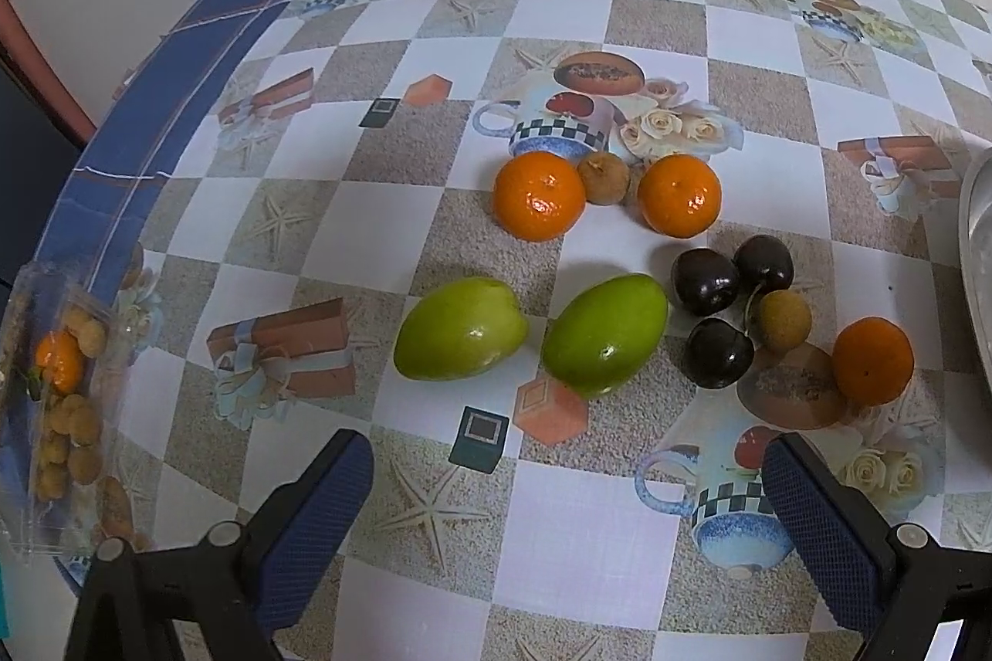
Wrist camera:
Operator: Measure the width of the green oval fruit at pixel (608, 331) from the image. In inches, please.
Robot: 1.3
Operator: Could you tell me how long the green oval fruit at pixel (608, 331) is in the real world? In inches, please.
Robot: 2.0
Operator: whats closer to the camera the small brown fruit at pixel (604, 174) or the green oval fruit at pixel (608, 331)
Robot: green oval fruit
